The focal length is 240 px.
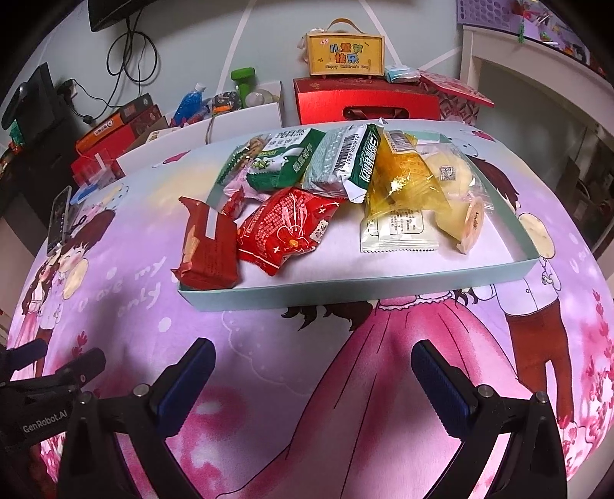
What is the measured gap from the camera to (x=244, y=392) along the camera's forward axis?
13.4cm

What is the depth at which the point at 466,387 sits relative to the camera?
0.064 meters

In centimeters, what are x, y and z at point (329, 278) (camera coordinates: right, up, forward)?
(1.4, -0.6, 17.6)

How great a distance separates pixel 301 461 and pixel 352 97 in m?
0.560

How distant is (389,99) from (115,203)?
1.914 feet

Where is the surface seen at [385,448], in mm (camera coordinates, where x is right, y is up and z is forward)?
(44, -103, 104)

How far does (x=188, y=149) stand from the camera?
399mm

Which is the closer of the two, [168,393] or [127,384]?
[168,393]

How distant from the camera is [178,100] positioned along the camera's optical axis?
1.741ft

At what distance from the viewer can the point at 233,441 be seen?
114 mm

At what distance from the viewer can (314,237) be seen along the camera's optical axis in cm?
17.9

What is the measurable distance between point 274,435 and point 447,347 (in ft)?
0.408

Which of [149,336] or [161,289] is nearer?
[149,336]

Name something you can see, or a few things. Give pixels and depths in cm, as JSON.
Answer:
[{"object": "shallow tray", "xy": [345, 294], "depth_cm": 15.8}]

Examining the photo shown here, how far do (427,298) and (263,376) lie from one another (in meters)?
0.127

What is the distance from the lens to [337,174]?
14.9 centimetres

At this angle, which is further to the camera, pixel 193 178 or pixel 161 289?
pixel 193 178

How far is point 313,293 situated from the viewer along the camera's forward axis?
0.155 metres
